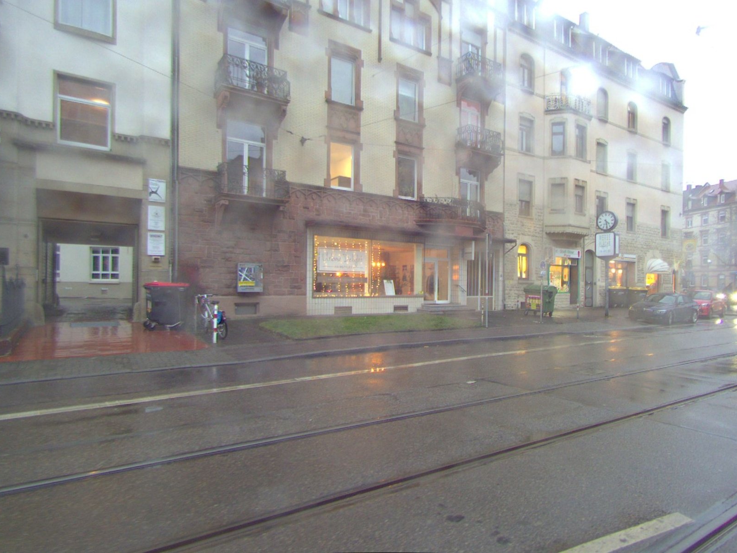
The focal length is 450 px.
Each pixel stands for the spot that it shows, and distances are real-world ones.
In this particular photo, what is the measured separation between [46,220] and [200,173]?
18.6ft

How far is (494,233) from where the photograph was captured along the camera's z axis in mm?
24076

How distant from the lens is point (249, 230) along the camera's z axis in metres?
17.1

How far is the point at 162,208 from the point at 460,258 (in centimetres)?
1372

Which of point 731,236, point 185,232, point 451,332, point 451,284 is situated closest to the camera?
point 451,332

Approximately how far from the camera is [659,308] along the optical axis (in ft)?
68.3

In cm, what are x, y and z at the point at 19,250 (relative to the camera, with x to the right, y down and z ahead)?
(-992, -71, 1336)

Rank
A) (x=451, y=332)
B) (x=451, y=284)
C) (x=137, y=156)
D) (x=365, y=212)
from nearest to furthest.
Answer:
(x=451, y=332) → (x=137, y=156) → (x=365, y=212) → (x=451, y=284)

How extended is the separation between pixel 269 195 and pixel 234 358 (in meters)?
6.99

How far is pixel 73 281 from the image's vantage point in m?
34.7

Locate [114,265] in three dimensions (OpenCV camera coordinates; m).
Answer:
(-19.13, -0.79, 35.06)

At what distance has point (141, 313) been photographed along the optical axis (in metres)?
15.0

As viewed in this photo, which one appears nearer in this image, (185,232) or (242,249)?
(185,232)

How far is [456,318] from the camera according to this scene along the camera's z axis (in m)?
15.8

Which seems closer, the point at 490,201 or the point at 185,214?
the point at 185,214

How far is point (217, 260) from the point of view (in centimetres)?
1645

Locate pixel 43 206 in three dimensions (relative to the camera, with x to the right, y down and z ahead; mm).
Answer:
(-9934, -2061, 14376)

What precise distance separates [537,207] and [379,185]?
11.0 metres

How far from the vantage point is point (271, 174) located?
1745 cm

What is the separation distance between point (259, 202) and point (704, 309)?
24569mm

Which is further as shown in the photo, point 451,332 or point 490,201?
point 490,201

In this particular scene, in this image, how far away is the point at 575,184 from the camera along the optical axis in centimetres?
2642

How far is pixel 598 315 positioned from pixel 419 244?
9.18m
